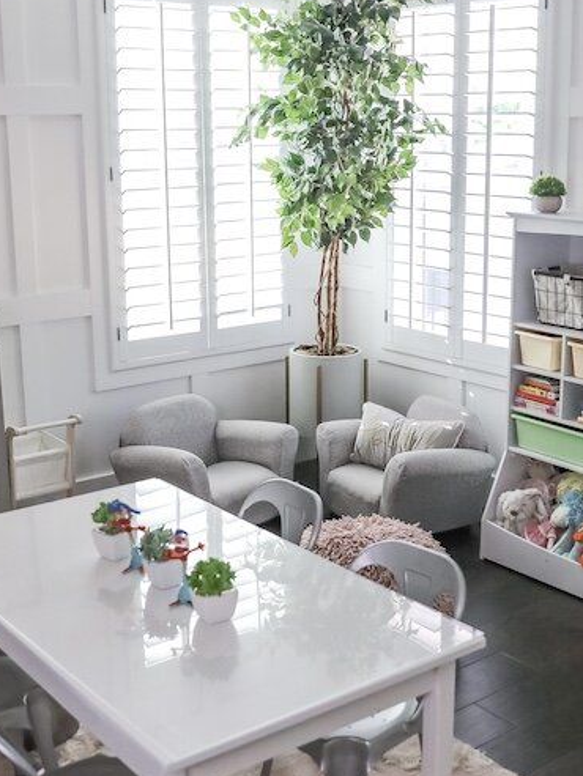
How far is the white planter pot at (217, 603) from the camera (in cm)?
284.4
